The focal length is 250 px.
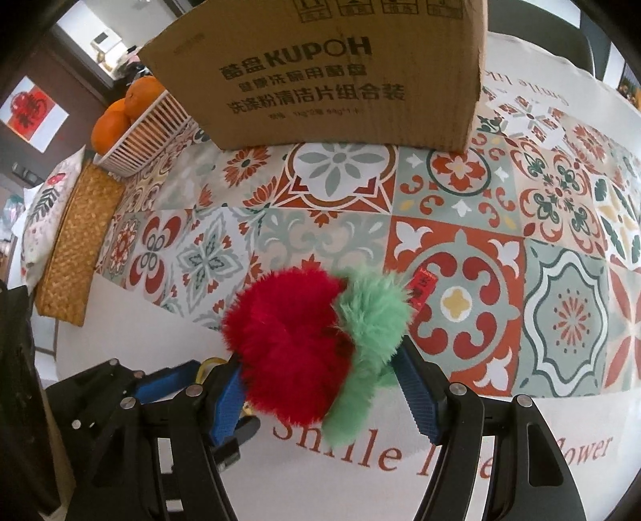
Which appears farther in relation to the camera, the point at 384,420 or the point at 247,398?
the point at 384,420

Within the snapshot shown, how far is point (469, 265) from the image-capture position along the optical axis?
0.129 metres

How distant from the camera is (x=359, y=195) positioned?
0.535 ft

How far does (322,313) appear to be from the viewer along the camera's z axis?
0.099 metres

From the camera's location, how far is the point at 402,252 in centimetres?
14.3

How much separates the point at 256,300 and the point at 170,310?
13.5 cm

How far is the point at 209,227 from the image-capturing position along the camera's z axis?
7.72 inches

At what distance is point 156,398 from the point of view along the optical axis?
11.8cm

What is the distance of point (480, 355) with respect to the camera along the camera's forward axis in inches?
4.44

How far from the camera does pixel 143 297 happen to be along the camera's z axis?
0.667ft

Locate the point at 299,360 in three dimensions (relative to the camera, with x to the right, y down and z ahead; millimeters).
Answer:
(-9, 33, 92)

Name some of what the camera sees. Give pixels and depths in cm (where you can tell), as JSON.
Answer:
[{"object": "woven mat", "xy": [75, 249]}, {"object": "fluffy red scrunchie", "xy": [292, 341], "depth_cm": 9.5}]

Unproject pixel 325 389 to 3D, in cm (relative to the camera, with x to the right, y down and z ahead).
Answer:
(0.1, 4.4, 9.0)

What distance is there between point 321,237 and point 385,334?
0.088 meters

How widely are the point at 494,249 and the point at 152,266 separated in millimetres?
296

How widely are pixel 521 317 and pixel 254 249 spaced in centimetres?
18.5

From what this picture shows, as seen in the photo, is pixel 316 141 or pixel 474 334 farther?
pixel 316 141

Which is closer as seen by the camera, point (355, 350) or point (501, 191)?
point (355, 350)
